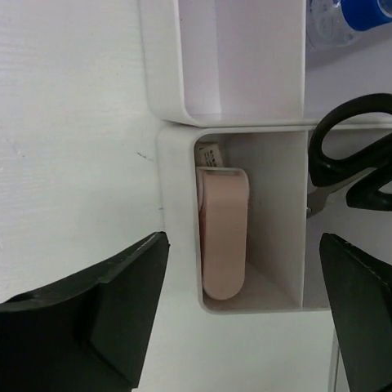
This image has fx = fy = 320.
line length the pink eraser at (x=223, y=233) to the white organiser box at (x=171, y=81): 0.08 m.
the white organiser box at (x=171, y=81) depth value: 0.15 m.
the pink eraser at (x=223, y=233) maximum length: 0.07 m.
